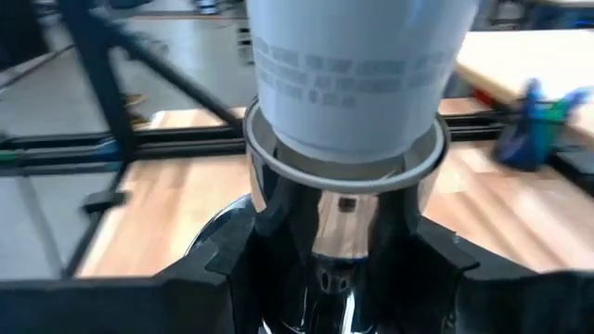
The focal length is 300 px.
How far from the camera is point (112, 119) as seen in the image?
0.464m

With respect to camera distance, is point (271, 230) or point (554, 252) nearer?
point (271, 230)

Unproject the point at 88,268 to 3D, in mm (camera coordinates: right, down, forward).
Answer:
(-242, 116, 346)

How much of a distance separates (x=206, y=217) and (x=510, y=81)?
0.693m

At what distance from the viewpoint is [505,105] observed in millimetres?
626

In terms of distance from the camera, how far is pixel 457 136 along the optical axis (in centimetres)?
57.9

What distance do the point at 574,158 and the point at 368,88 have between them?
631 millimetres

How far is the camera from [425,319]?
7.5 centimetres

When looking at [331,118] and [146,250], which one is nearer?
[331,118]

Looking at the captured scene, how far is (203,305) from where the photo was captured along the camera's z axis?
5.1 cm

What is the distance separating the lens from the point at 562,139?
51.2 cm

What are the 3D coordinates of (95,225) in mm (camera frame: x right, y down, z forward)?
(-269, 76, 397)

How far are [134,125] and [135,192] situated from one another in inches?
4.62

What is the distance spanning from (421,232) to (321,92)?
0.048 meters

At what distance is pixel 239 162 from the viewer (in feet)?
1.684

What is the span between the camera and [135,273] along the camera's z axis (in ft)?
1.122

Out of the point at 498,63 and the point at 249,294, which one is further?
the point at 498,63

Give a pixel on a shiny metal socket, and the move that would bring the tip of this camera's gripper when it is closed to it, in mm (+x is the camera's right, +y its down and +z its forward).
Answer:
[325,223], offset (-5, -7, -46)
